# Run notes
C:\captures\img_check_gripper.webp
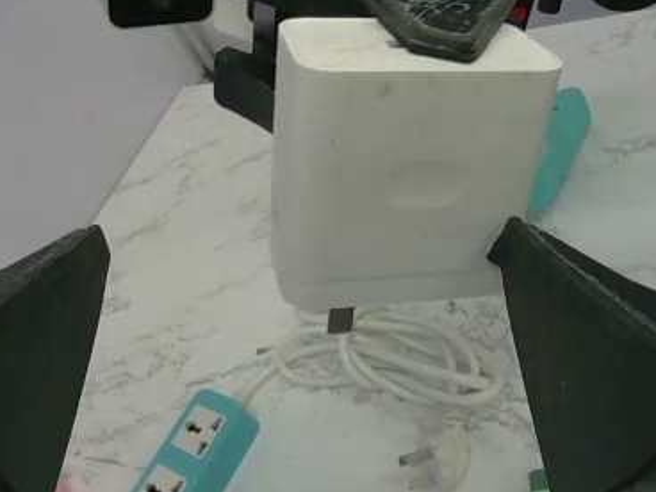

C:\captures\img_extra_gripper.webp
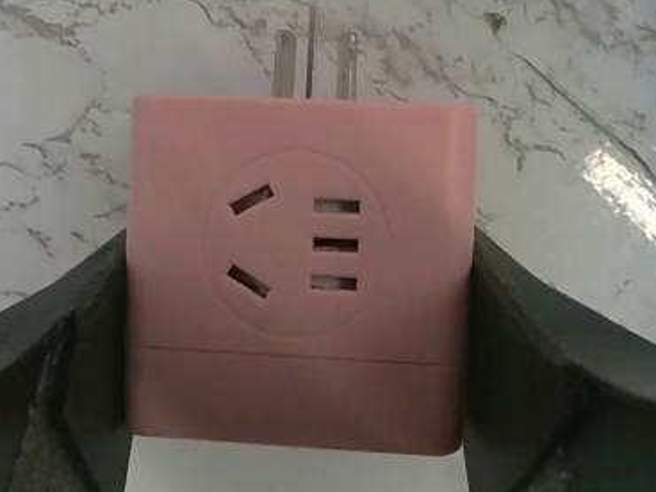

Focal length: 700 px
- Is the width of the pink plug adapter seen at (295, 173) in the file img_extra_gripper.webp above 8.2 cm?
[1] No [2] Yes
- 1
